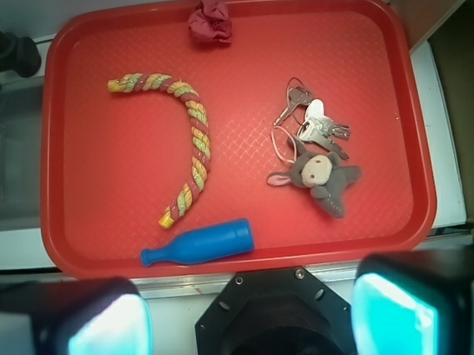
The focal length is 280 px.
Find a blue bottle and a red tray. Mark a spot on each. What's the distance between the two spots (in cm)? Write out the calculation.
Blue bottle: at (201, 242), depth ≈ 25.3 cm
Red tray: at (74, 253), depth ≈ 26.9 cm
Offset across the image ≈ 13.4 cm
Depth offset = 26.9 − 25.3 = 1.6 cm
Distance = √(offset across the image² + depth offset²) = √(13.4² + 1.6²) = 13.5 cm
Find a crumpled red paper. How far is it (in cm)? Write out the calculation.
Position in the image: (209, 20)
Edge pixels: (189, 17), (229, 17)
Span in the image = 229 − 189 = 40 px
Real span ≈ 4.1 cm
Distance = focal length × real span ÷ span in the image = 280 × 4.1 ÷ 40 = 28.7 cm
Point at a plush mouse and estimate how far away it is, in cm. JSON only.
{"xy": [322, 177], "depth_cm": 24.9}
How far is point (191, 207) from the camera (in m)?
0.28
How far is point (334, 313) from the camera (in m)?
0.25
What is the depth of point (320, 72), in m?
0.30
